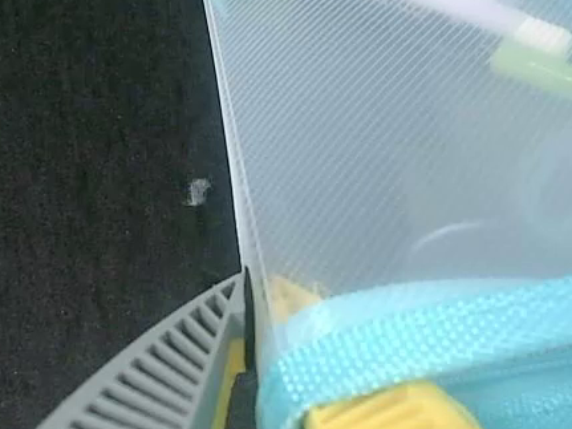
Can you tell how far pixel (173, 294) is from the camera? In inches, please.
10.9 inches
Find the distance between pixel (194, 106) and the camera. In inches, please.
10.8 inches
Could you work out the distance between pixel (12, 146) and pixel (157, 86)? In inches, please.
2.9 inches
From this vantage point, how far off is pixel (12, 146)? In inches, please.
11.3 inches
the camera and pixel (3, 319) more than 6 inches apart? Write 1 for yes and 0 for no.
1
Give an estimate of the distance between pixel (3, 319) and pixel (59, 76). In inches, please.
4.5 inches
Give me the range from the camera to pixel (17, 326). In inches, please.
11.4 inches
